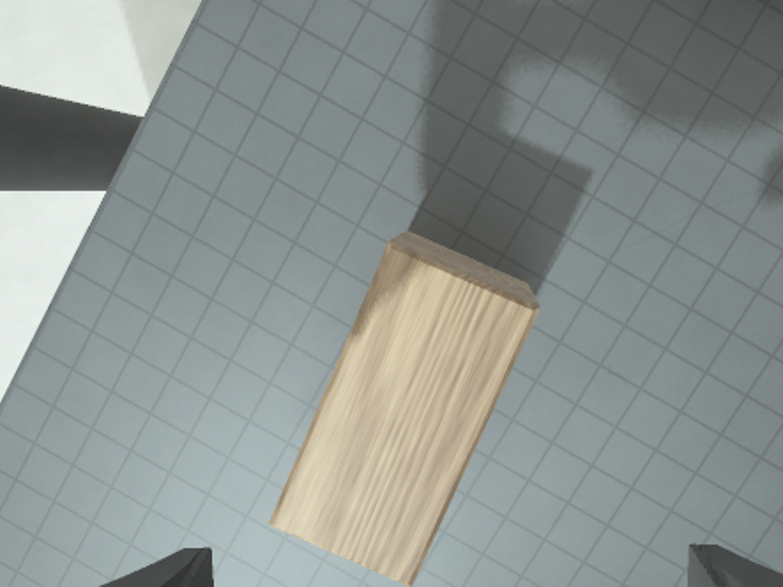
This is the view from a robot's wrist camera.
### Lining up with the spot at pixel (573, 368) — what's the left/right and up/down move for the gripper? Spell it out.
Four centimetres to the right and one centimetre up

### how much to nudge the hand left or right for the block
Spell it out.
One centimetre to the left

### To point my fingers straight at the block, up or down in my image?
Up

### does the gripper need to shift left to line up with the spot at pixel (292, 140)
Yes

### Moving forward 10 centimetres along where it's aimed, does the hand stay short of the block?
No

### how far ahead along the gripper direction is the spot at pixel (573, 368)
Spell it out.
Ten centimetres

